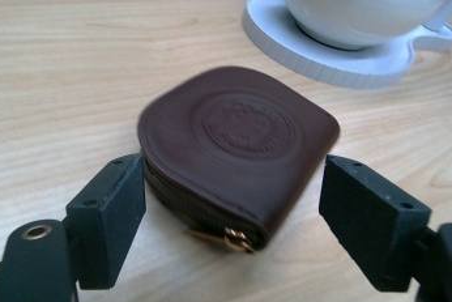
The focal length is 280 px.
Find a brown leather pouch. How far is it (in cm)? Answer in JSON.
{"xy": [238, 139], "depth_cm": 14.0}
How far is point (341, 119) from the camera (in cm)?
21.2
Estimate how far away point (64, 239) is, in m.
0.061
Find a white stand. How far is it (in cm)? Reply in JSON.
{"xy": [370, 68], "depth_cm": 24.0}
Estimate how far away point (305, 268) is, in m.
0.136
